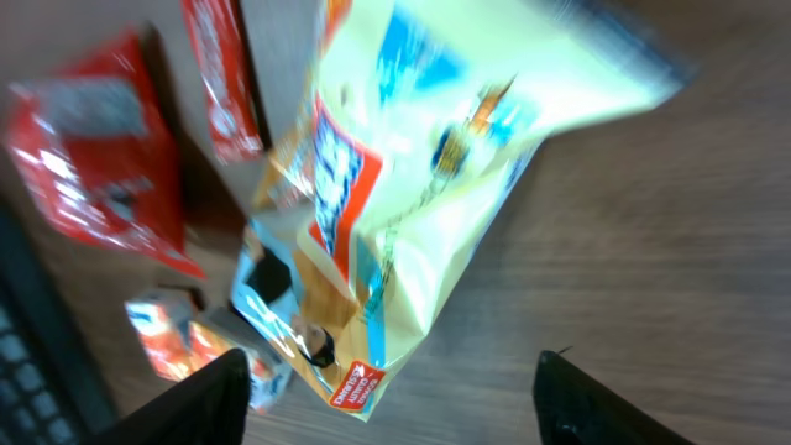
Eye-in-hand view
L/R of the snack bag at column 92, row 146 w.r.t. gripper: left
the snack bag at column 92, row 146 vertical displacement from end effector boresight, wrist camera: 1.7 cm up
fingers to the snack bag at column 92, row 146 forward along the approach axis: 14.6 cm
